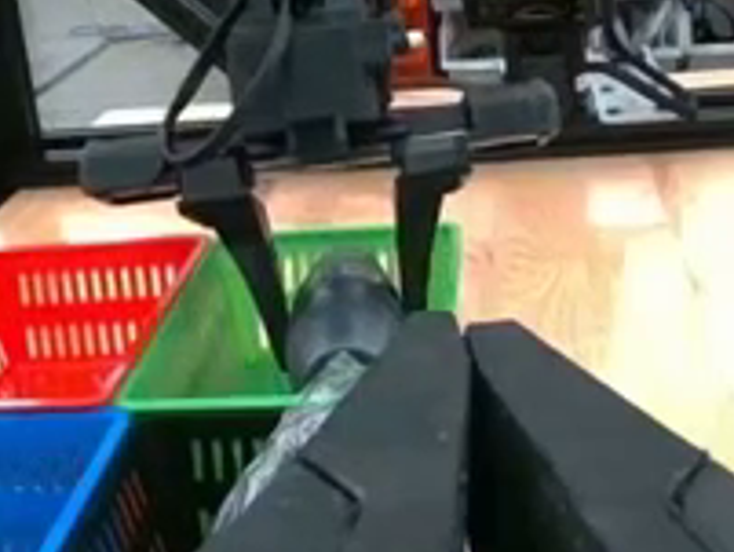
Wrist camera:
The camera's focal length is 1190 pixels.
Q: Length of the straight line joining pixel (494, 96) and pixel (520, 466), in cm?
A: 37
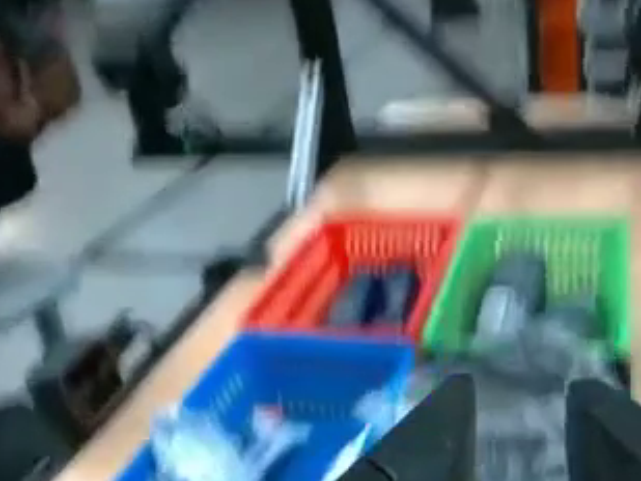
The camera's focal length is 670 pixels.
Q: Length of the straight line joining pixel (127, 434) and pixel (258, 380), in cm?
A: 10
